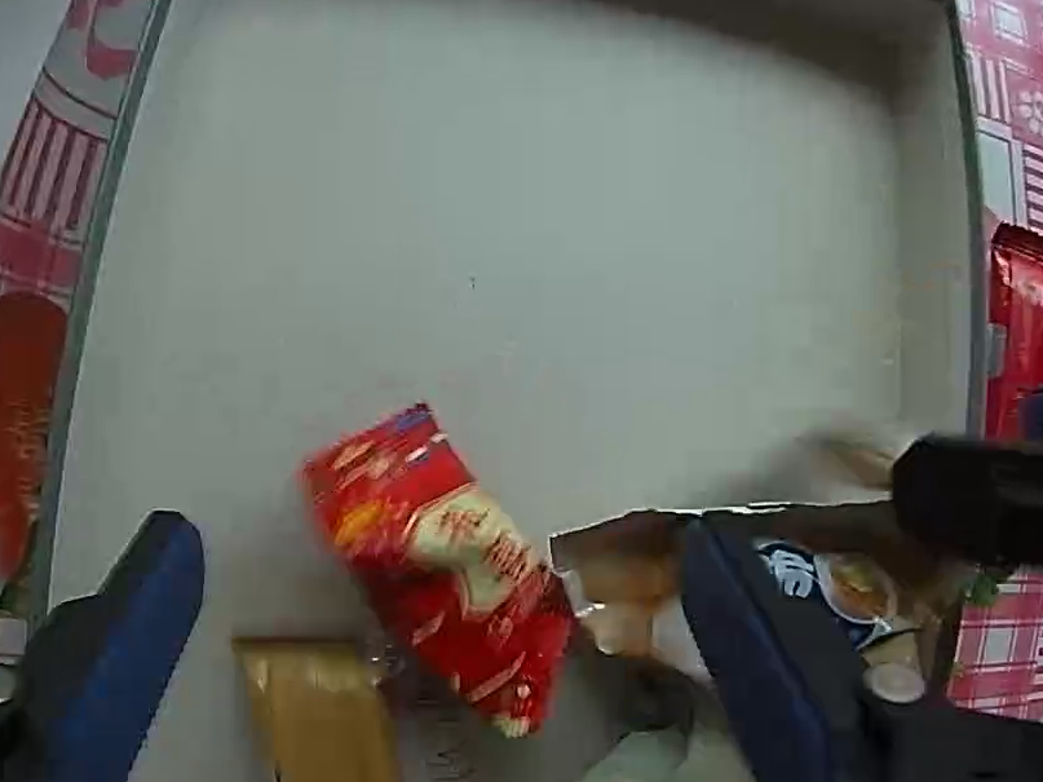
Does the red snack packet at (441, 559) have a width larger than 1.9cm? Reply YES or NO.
YES
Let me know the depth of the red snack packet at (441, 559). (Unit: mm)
roughly 147mm
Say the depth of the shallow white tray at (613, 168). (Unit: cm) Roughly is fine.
roughly 20cm
